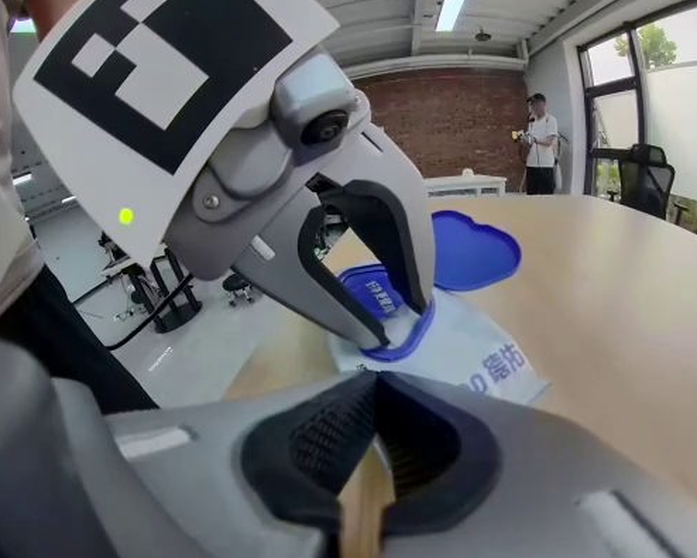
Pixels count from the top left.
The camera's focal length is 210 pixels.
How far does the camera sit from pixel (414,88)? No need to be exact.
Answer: roughly 276 centimeters
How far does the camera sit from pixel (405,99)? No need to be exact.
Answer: roughly 290 centimeters
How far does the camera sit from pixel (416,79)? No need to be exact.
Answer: roughly 267 centimeters
